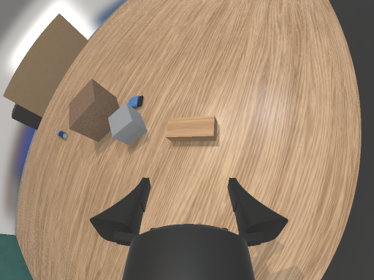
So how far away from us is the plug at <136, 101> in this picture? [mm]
Somewhere near 292 millimetres.
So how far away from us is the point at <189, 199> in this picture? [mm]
Somewhere near 209 millimetres.
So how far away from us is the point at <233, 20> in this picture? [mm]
Somewhere near 296 millimetres.
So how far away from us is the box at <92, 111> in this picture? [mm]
Somewhere near 249 millimetres.
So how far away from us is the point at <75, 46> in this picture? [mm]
Somewhere near 1120 millimetres.
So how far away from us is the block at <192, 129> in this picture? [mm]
Somewhere near 219 millimetres.
